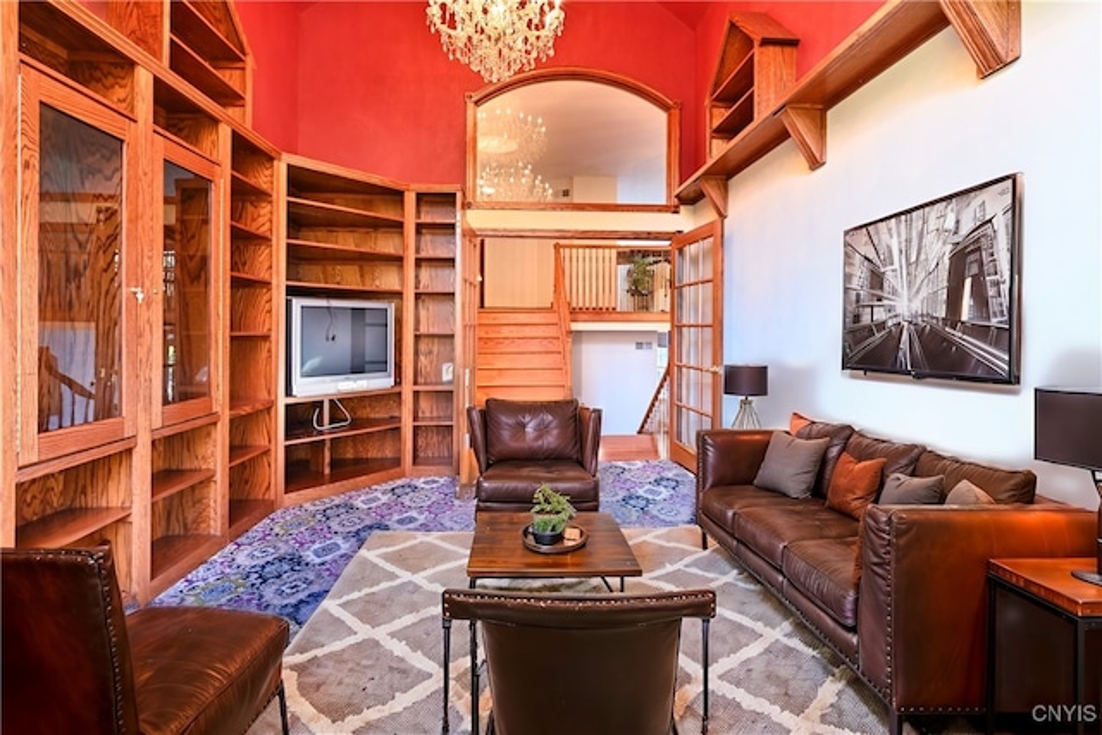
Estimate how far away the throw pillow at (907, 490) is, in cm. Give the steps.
Opposite edges: (881, 488), (943, 488)
Actual size ~ 25.2 cm
Size in the image = 943 - 881 = 62 px
Focal length ~ 590 px
Distance = focal length * actual size / size in the image = 590 * 25.2 / 62 = 239.8 cm
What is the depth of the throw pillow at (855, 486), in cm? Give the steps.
Opposite edges: (878, 457), (858, 521)
Actual size ~ 32.6 cm
Size in the image = sqrt((878 - 858)**2 + (521 - 457)**2) = 67 px
Distance = focal length * actual size / size in the image = 590 * 32.6 / 67 = 287.1 cm
